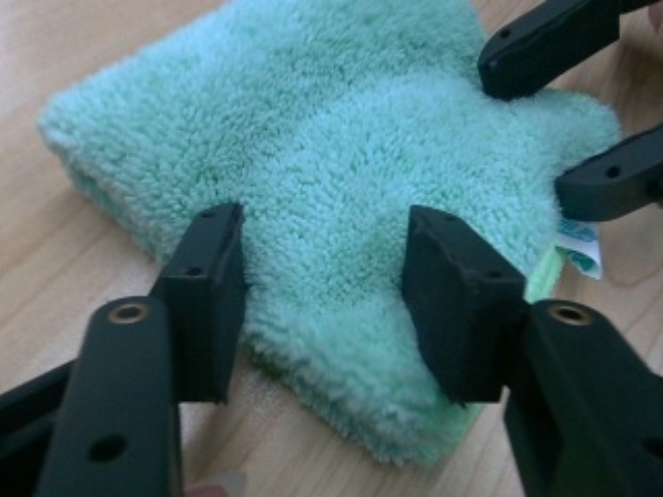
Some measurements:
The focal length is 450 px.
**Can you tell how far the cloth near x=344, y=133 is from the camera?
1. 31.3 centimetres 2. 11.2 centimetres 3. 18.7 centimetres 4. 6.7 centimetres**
2. 11.2 centimetres

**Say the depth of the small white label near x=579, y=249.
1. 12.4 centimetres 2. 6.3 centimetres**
1. 12.4 centimetres

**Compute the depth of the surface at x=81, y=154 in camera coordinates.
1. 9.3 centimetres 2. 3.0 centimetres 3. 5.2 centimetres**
1. 9.3 centimetres

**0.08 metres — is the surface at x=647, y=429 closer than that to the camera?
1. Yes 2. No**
1. Yes

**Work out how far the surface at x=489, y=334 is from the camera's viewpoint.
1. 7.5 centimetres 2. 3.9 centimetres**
1. 7.5 centimetres

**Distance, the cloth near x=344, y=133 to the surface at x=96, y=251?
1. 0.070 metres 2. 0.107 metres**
1. 0.070 metres

